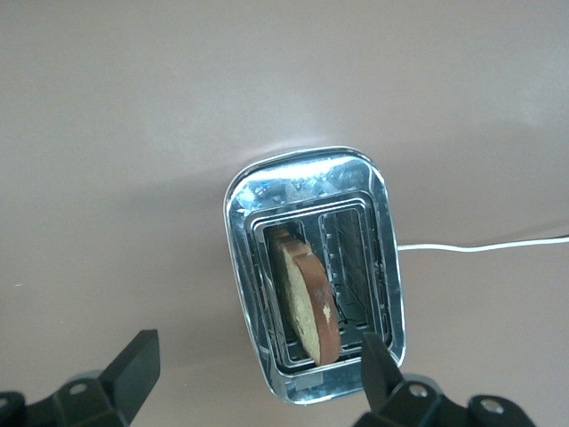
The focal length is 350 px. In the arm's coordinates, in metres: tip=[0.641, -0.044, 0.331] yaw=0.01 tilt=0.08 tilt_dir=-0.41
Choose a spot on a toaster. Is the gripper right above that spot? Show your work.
Toaster: pixel (244, 258)
Going straight down, the gripper lands at: (260, 255)
Offset right in the picture ~ -0.014 m
Offset up in the picture ~ -0.002 m
Picture right, in the arm's axes = (cos(yaw), sin(yaw)) = (cos(0.01), sin(0.01)) = (1.000, 0.010)
Picture up, in the arm's axes = (-sin(yaw), cos(yaw)) = (-0.010, 1.000)
Move = offset right * picture right + offset up * picture up = -0.014 * (1.000, 0.010) + (-0.002) * (-0.010, 1.000) = (-0.014, -0.002) m
New position = tip + move = (0.641, -0.044) + (-0.014, -0.002) = (0.627, -0.046) m
Distance to move = sqrt((-0.014)**2 + (-0.002)**2) = 0.014 m
Lined up (within 0.02 m)? 0.014 < 0.02, so yes
